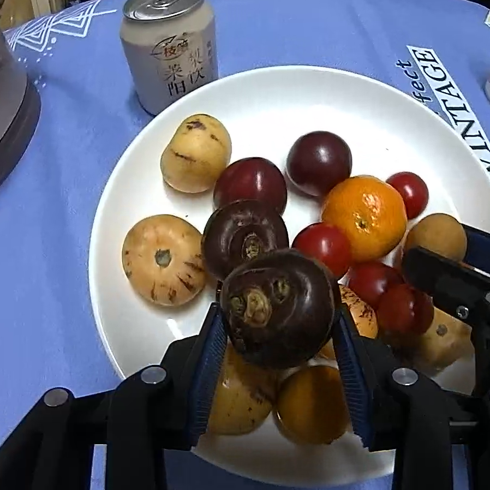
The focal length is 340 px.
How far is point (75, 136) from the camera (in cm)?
22.3
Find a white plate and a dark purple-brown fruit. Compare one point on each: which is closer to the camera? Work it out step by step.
White plate: at (387, 96), depth ~ 22.0 cm
Dark purple-brown fruit: at (278, 309), depth ~ 9.9 cm
Compare the depths: 9.9 < 22.0
Answer: dark purple-brown fruit
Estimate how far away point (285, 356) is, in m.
0.100
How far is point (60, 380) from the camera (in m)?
0.156
